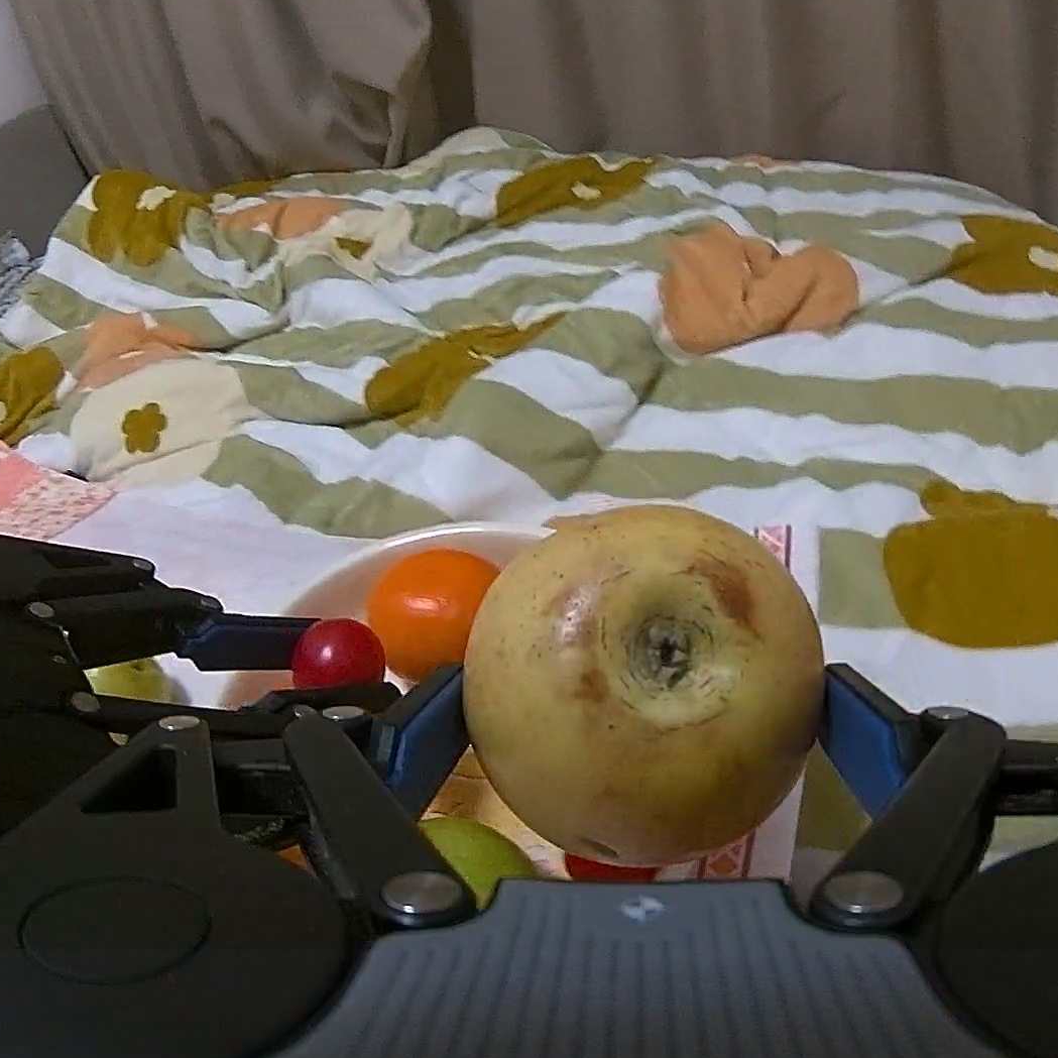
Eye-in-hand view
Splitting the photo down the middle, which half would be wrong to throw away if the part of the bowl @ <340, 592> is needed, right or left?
Left.
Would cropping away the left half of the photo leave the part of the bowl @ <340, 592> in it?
No.
